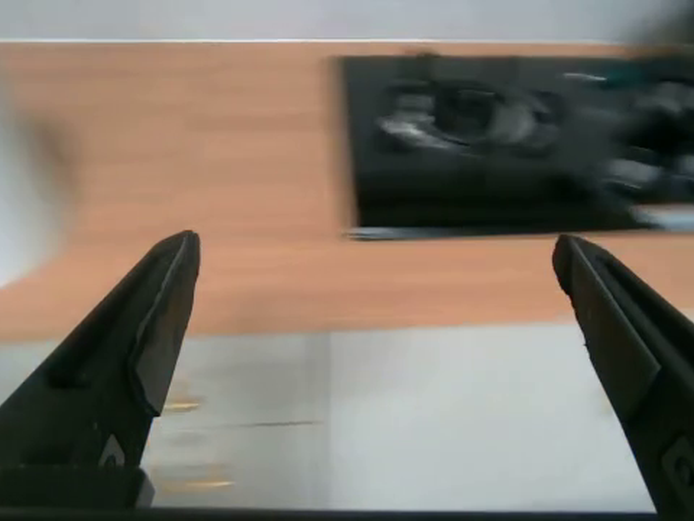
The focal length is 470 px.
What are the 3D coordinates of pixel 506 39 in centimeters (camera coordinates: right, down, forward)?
(30.4, -42.1, 89.2)

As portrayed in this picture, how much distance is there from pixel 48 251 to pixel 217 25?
0.557 m

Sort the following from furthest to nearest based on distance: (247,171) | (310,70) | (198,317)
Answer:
1. (310,70)
2. (247,171)
3. (198,317)

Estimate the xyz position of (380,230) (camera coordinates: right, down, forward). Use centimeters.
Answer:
(3.7, -3.3, 51.6)

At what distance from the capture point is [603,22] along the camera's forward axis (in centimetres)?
88.9

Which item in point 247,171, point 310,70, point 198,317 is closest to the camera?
point 198,317

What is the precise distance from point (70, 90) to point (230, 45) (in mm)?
269

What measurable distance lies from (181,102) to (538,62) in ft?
1.971

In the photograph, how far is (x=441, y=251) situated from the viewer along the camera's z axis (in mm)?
501

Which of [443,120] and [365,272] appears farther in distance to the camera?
[443,120]

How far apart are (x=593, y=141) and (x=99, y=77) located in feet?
2.415

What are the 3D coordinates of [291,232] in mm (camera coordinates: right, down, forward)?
(-60, -31, 507)

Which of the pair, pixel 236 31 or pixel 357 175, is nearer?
pixel 357 175

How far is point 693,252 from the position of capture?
0.511 metres

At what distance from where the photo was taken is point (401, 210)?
1.772ft

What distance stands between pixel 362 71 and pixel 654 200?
0.460 m

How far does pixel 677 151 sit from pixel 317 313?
0.546 meters

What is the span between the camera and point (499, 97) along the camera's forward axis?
70.9cm

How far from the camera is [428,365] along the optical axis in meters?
0.535

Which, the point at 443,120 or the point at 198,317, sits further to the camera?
the point at 443,120

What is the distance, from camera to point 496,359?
525mm

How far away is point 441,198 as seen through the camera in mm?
556

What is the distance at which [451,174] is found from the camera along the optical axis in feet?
1.922
